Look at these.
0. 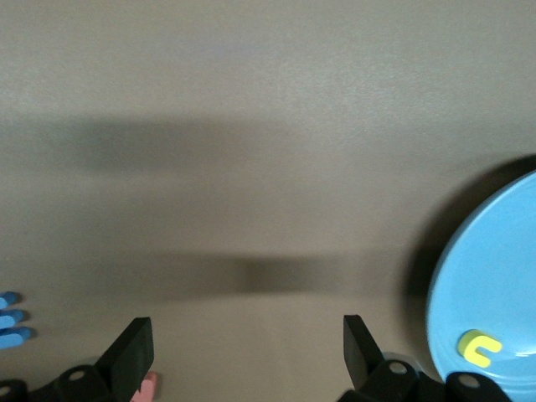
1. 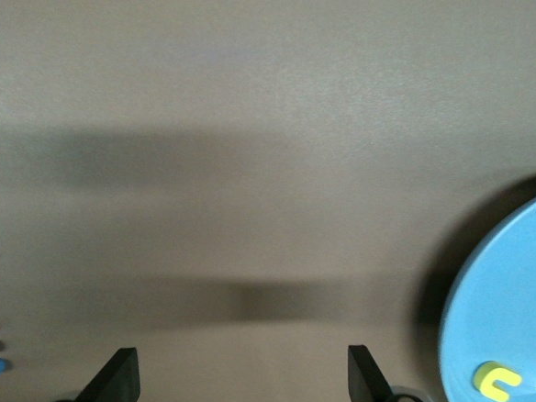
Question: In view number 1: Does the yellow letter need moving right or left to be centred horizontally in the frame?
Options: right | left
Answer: left

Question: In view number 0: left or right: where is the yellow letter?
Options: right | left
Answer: right

